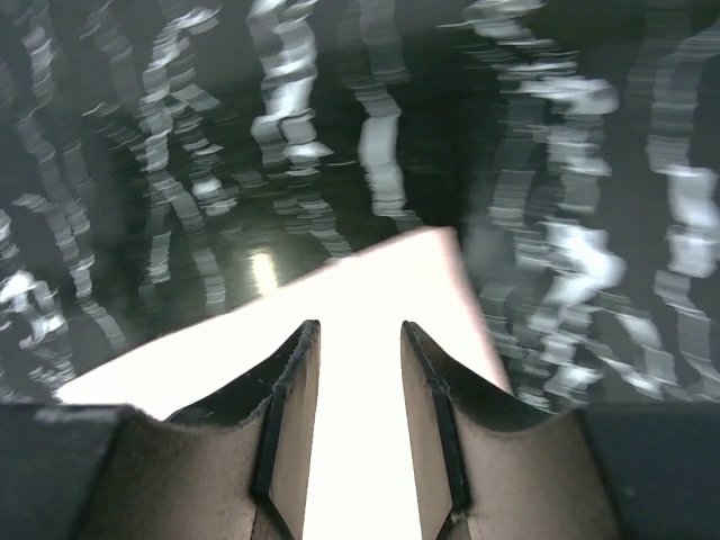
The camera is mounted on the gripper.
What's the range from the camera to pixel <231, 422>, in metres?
The depth is 0.068 m.
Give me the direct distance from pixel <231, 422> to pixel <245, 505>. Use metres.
Just about 0.012 m.
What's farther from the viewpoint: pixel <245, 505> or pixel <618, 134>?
Pixel <618, 134> is farther.
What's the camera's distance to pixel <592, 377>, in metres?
Maybe 0.231 m.
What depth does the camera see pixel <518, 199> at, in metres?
Its depth is about 0.215 m.
